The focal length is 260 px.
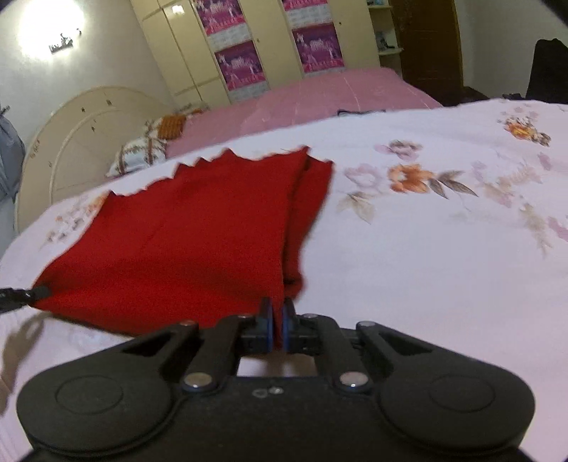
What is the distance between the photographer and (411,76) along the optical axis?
2.234m

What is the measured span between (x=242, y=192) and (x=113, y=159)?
1.706 meters

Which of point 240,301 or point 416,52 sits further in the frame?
point 416,52

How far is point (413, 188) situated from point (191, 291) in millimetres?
227

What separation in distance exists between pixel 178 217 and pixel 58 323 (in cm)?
22.5

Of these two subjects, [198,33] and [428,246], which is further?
[198,33]

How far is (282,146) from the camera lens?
15.06 inches

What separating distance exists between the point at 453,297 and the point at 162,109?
2.541 m

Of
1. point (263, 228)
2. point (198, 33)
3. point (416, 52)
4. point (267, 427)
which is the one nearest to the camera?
point (267, 427)

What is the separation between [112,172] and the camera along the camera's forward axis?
126.2cm

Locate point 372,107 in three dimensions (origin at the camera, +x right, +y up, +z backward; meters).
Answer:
(0.394, 0.564, -0.953)

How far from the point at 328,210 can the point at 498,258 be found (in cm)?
16.6

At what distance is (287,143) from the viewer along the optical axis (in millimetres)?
385

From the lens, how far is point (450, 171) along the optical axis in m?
0.241

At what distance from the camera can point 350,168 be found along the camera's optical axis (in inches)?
11.59

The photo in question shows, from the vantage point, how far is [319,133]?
38.0 centimetres

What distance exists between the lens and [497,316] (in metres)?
0.133

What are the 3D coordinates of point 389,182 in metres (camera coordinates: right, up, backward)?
(0.117, 0.065, -0.259)

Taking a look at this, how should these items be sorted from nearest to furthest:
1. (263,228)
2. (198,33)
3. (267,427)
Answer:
(267,427) → (263,228) → (198,33)

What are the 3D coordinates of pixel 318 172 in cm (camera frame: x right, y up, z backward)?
(4.5, 7.9, -28.8)

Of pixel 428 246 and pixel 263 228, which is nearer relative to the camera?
pixel 428 246

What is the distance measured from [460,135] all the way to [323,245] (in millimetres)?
269

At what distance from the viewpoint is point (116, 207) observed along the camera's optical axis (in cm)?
38.9
